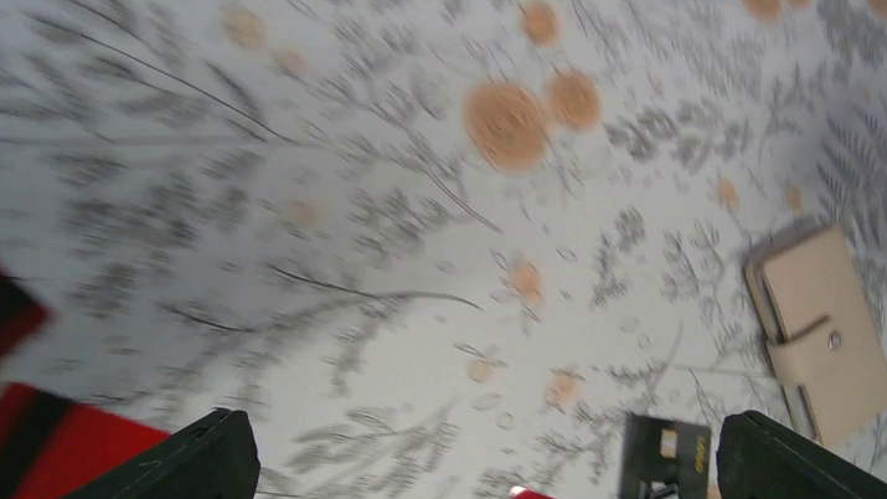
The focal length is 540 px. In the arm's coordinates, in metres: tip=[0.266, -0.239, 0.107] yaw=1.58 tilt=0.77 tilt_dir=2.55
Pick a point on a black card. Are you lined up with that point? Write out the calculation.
Black card: at (664, 445)
Going straight down, the gripper lands at: (350, 394)
Error right in the picture ≈ 0.144 m
Error up in the picture ≈ -0.030 m
Picture right, in the arm's axes = (cos(yaw), sin(yaw)) = (cos(1.58), sin(1.58)) = (-0.009, 1.000)
Picture up, in the arm's axes = (-sin(yaw), cos(yaw)) = (-1.000, -0.009)
Move = error right × picture right + error up × picture up = 0.144 × (-0.009, 1.000) + (-0.030) × (-1.000, -0.009) = (0.029, 0.144) m
Target = tip + move = (0.266, -0.239) + (0.029, 0.144) = (0.295, -0.095) m
Distance to move = √(0.029² + 0.144²) = 0.147 m
Lined up (within 0.02 m)? 0.147 ≥ 0.02, so no
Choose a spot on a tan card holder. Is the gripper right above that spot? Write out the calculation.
Tan card holder: at (806, 291)
Going straight down, the gripper lands at: (350, 394)
Error right in the picture ≈ 0.236 m
Error up in the picture ≈ 0.041 m
Picture right, in the arm's axes = (cos(yaw), sin(yaw)) = (cos(1.58), sin(1.58)) = (-0.009, 1.000)
Picture up, in the arm's axes = (-sin(yaw), cos(yaw)) = (-1.000, -0.009)
Move = error right × picture right + error up × picture up = 0.236 × (-0.009, 1.000) + 0.041 × (-1.000, -0.009) = (-0.043, 0.236) m
Target = tip + move = (0.266, -0.239) + (-0.043, 0.236) = (0.223, -0.003) m
Distance to move = √((-0.043)² + 0.236²) = 0.240 m
Lined up (within 0.02 m)? 0.240 ≥ 0.02, so no
